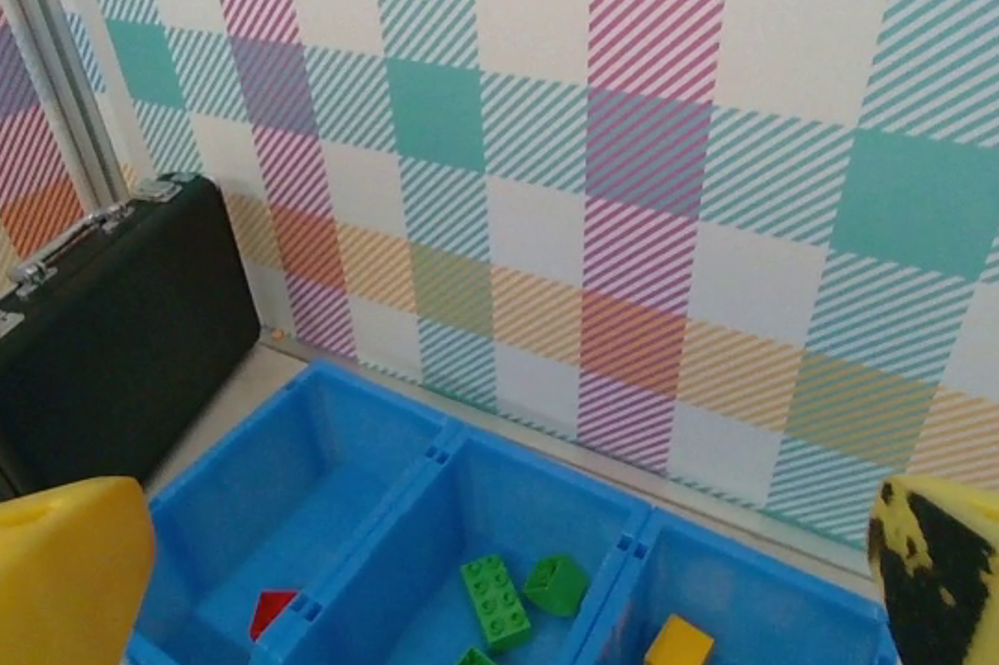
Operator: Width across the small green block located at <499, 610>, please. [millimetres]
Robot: Approximately 33 mm.
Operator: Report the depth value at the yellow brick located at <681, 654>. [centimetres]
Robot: I'd say 48.1 cm.
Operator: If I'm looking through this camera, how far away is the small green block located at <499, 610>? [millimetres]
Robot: Approximately 523 mm.
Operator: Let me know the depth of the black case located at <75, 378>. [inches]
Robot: It's about 21.6 in away.
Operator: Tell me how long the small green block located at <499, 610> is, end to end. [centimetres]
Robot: Best guess, 6.4 cm.
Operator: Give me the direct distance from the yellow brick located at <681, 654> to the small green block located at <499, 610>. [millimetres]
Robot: I get 128 mm.
